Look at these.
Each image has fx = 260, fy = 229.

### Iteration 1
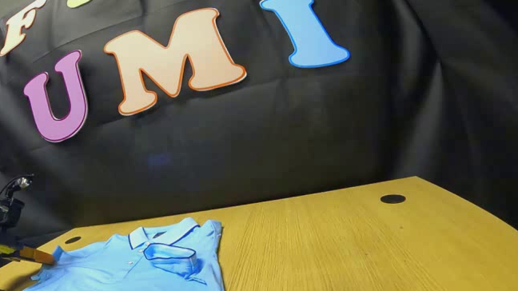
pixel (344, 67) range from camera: 0.622 m

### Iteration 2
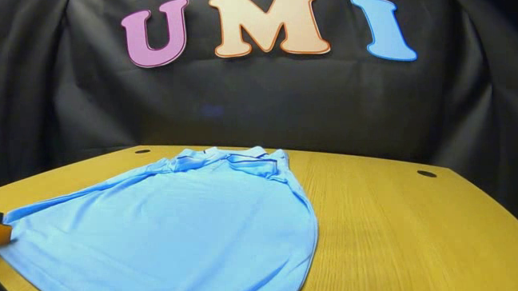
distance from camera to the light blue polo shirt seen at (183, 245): 0.217 m
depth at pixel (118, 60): 0.868 m
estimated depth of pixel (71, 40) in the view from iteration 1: 0.626 m
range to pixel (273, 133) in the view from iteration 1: 0.644 m
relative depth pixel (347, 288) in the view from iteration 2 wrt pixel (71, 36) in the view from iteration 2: -0.698 m
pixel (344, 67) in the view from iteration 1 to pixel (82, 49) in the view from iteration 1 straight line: 0.765 m
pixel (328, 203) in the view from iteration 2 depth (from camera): 0.344 m
